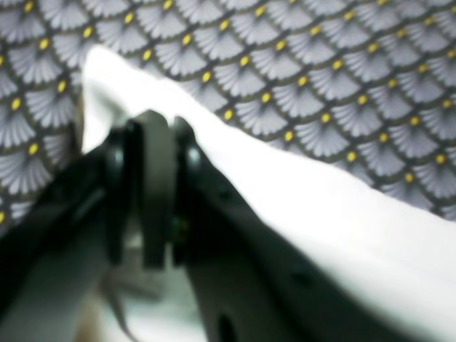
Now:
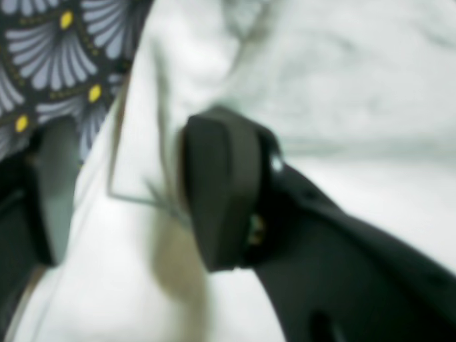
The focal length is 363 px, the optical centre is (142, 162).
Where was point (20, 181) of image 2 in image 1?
on the gripper
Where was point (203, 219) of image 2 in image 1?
on the gripper
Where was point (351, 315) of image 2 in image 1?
on the gripper
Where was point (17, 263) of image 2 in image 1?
on the gripper
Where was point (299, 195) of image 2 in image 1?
on the gripper
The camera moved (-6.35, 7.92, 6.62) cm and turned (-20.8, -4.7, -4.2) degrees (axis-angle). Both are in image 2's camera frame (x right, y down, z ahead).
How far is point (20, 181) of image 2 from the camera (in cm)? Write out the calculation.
Match in image 1: it moves with the camera, so can't triangulate
Estimated depth ~ 8.6 cm
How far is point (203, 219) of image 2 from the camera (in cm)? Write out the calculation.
Match in image 1: it moves with the camera, so can't triangulate
Estimated depth ~ 10.0 cm
